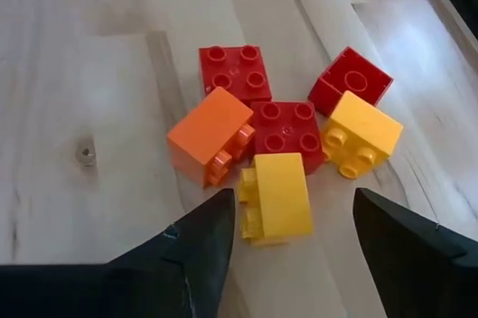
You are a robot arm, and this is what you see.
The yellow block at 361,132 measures 31 mm across.
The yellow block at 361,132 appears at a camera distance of 130 mm.
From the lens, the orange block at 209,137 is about 113 mm away.
